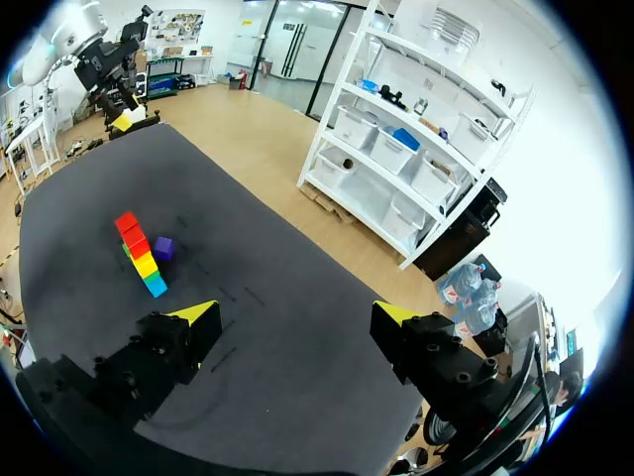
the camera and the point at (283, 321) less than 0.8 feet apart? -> nope
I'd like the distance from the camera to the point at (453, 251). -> Somewhere near 4.2 feet.
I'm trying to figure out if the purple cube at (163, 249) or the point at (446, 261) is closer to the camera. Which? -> The nearer one is the purple cube at (163, 249).
